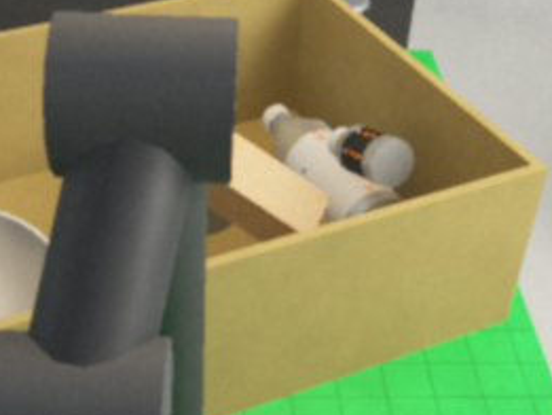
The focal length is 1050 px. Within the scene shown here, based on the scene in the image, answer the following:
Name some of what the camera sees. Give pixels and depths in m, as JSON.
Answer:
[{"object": "bottle", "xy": [371, 155], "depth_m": 0.960}]

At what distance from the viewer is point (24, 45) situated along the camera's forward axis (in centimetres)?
102.5

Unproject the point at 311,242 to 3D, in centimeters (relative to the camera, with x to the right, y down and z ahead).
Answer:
(2.7, 2.6, 79.3)

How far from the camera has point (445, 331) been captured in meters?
0.946

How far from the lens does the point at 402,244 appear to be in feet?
2.777

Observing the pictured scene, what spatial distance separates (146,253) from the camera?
387 millimetres

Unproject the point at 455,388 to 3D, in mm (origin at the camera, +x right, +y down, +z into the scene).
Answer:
(154, 155, 909)

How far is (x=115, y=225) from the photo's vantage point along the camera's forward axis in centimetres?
38.2

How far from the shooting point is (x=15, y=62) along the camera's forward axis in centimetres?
103.1

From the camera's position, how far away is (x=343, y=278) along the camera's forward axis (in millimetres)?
835

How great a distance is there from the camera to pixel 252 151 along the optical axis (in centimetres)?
97.9
